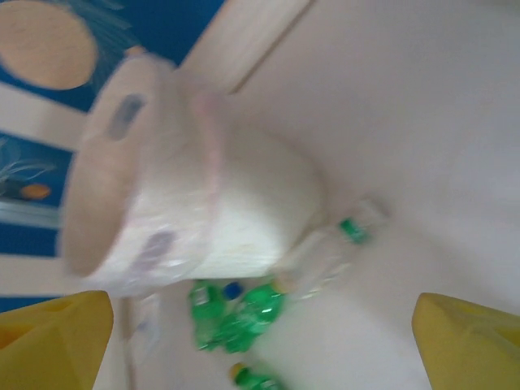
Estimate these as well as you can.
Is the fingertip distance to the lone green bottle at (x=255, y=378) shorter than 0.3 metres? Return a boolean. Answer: False
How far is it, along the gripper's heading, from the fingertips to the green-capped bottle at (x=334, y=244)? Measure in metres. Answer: 0.265
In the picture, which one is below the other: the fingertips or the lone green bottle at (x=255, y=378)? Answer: The lone green bottle at (x=255, y=378)
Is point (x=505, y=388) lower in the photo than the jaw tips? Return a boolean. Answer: True
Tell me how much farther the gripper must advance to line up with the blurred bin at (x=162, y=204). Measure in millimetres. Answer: 178
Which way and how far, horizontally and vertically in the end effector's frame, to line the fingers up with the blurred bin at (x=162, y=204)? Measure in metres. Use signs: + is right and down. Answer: [-0.087, 0.062]
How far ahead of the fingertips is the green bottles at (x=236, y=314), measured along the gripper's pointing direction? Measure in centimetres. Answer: 28.5
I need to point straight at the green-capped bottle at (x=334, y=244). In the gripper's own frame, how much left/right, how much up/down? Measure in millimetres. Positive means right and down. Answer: [92, 165]
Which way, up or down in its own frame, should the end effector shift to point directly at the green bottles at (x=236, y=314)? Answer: down
